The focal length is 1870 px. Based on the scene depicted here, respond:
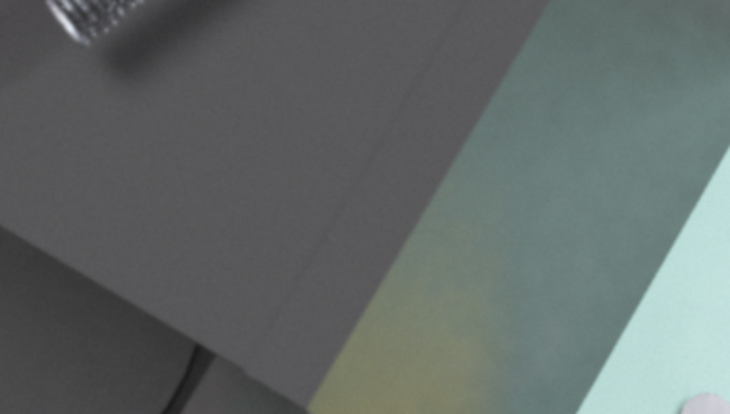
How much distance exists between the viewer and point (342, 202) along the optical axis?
1.173 ft

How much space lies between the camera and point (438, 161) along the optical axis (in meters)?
0.356

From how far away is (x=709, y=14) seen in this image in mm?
517

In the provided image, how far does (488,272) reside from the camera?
429 mm

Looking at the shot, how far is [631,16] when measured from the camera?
16.93 inches

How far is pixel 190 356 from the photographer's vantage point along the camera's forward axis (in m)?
0.460

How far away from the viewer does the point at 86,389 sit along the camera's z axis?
462mm

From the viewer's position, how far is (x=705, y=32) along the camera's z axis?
52.5 cm
